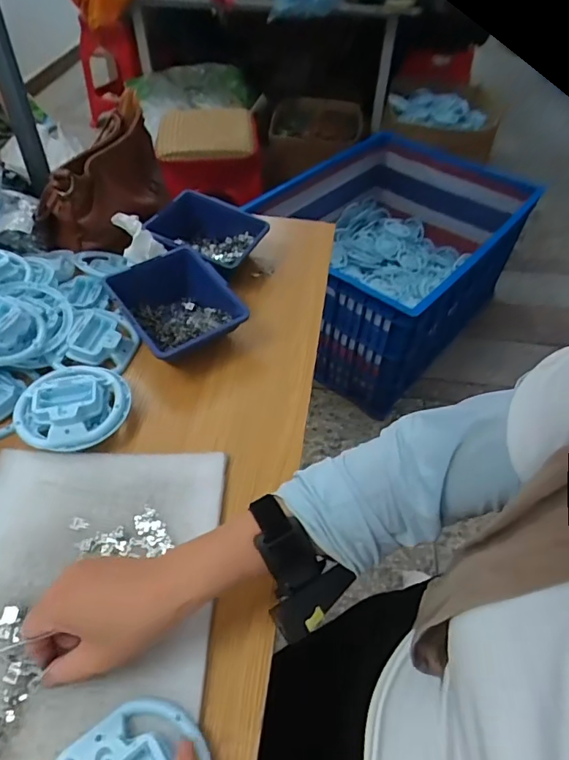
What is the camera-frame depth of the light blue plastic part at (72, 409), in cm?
49.6
